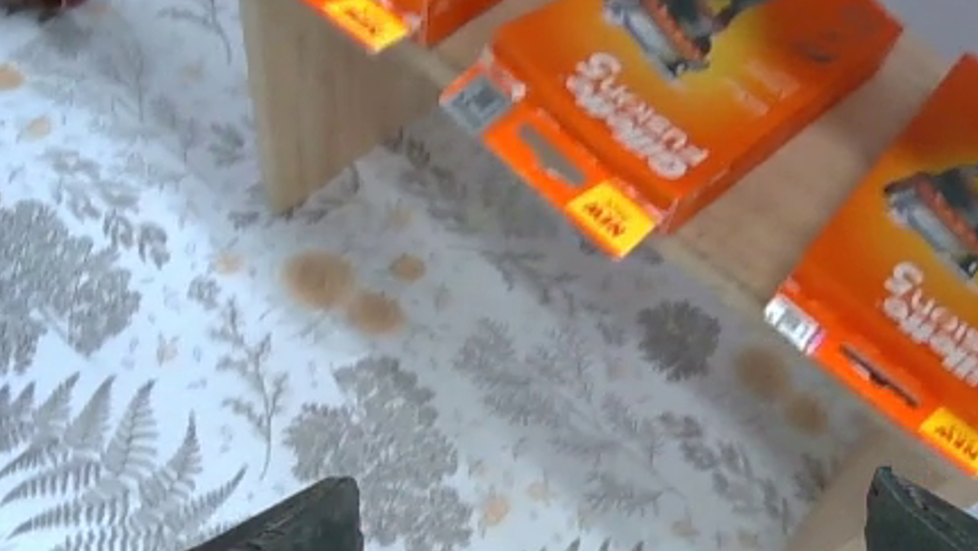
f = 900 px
Prompt: From the wrist camera view, how far is the box near (633,96) from the fingertips? (in meters) Return JSON.
Response: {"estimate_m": 0.239}

Prompt: Do we move right or left to line up with the orange pack near (935,292)? Return JSON.
Response: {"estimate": "right"}

Prompt: What forward distance along the tool axis separates the fingertips from the orange pack near (935,292)? (in meters) Return JSON.
Response: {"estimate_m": 0.167}

